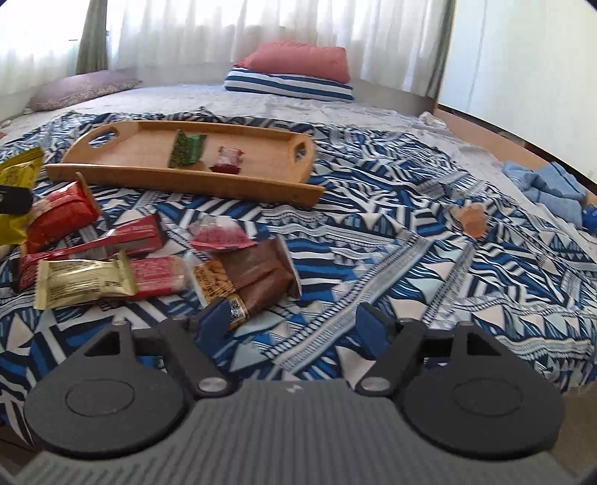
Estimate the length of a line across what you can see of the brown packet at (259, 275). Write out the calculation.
True span ~ 6.7 cm
Opposite edges: (200, 301), (292, 262)
Apparent span = sqrt((292 - 200)**2 + (301 - 262)**2) = 100 px
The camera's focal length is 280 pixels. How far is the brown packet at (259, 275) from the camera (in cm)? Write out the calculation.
Depth = focal length * true span / apparent span = 280 * 6.7 / 100 = 18.8 cm
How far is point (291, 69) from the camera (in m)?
1.22
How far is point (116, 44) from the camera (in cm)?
124.2
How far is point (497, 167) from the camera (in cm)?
75.4
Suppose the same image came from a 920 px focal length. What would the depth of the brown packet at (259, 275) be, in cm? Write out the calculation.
Depth = focal length * true span / apparent span = 920 * 6.7 / 100 = 61.6 cm
